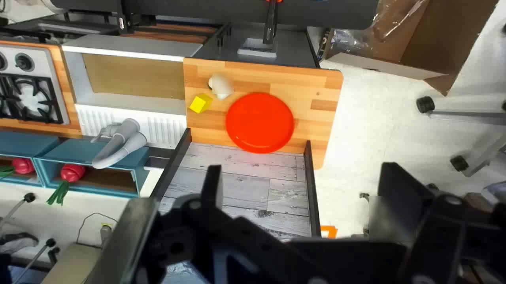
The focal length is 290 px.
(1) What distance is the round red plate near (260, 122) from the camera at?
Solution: 77 cm
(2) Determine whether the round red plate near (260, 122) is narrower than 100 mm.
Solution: No
